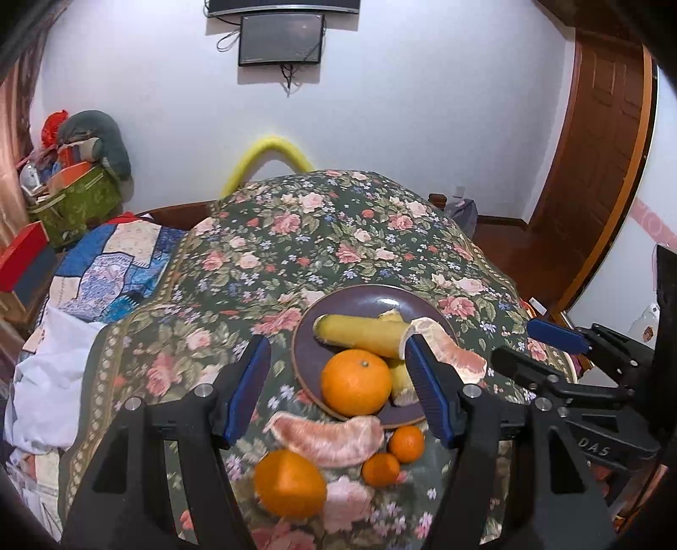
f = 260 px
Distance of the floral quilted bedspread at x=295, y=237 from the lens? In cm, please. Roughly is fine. 51
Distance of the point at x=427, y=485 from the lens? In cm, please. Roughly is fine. 17
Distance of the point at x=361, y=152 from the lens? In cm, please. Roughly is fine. 136
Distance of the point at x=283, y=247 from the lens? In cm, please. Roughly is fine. 49
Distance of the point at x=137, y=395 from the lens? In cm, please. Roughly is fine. 21
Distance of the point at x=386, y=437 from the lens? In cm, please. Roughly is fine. 22
